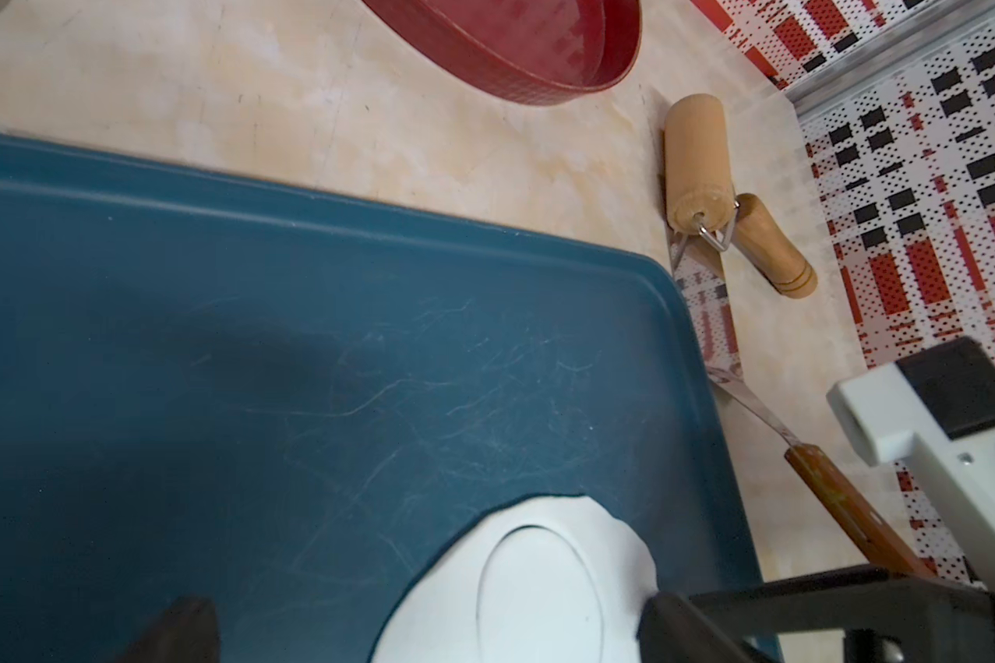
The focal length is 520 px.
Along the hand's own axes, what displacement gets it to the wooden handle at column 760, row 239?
Go 25 centimetres right, 3 centimetres down and 32 centimetres forward.

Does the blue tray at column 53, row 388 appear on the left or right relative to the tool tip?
Left, as far as I can tell.

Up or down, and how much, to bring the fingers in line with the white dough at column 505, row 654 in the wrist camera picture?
About 9 centimetres down.

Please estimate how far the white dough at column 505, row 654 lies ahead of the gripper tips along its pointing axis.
5 centimetres.

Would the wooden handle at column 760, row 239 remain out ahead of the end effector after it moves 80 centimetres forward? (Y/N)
N

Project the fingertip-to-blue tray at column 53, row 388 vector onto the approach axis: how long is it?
Roughly 5 centimetres ahead of the tips.

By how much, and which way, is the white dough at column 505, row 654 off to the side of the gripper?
For the white dough at column 505, row 654: 3 centimetres right.

